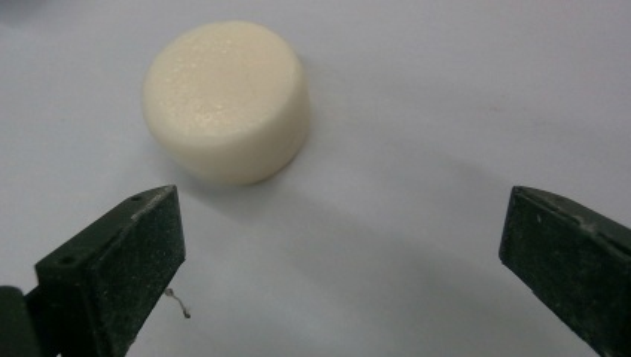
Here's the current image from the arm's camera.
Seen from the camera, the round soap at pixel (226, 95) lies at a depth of 12 cm.
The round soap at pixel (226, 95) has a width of 6 cm.
